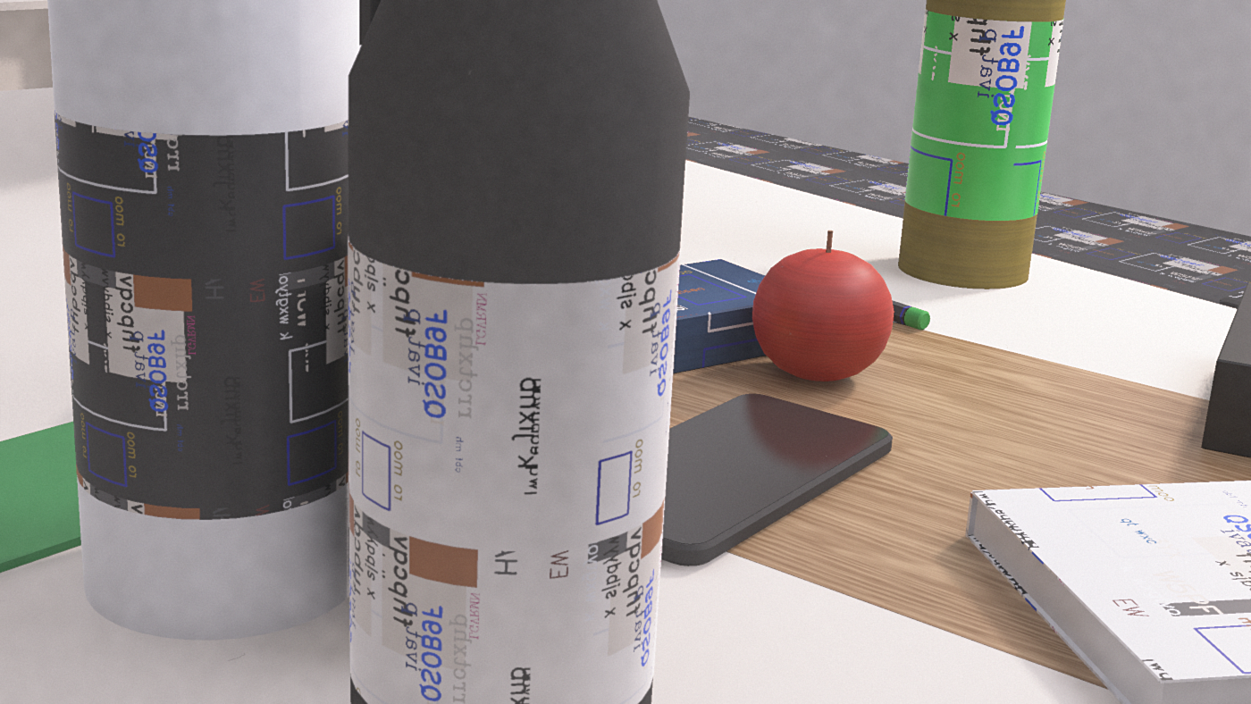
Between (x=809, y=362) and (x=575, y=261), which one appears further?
(x=809, y=362)

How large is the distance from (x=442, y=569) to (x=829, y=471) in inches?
11.35

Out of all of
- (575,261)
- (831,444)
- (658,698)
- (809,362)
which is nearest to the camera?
(575,261)

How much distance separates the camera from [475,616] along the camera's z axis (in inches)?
14.10

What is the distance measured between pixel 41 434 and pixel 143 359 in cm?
19.2

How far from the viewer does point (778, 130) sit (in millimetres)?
5080

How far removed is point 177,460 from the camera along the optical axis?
0.468m

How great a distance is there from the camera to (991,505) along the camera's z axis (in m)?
0.569

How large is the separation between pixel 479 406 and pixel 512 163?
0.053 metres

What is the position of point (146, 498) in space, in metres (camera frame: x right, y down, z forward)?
(-0.141, 0.043, 0.474)

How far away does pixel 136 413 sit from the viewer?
466 mm

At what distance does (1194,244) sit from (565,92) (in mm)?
3920

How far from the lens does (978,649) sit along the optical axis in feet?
1.662

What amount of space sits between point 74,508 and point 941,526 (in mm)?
312

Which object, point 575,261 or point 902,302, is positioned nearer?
point 575,261

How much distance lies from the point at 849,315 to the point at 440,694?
0.384 metres

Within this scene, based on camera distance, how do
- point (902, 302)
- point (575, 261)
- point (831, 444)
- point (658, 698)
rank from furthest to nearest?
point (902, 302), point (831, 444), point (658, 698), point (575, 261)

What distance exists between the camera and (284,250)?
45.9 cm

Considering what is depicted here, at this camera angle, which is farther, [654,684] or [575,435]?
[654,684]

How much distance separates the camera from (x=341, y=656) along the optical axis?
48.2cm

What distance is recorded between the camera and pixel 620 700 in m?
0.381

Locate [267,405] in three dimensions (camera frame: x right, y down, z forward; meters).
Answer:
(-0.105, 0.016, 0.470)

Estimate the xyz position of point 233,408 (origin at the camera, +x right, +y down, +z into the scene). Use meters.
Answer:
(-0.114, 0.016, 0.466)
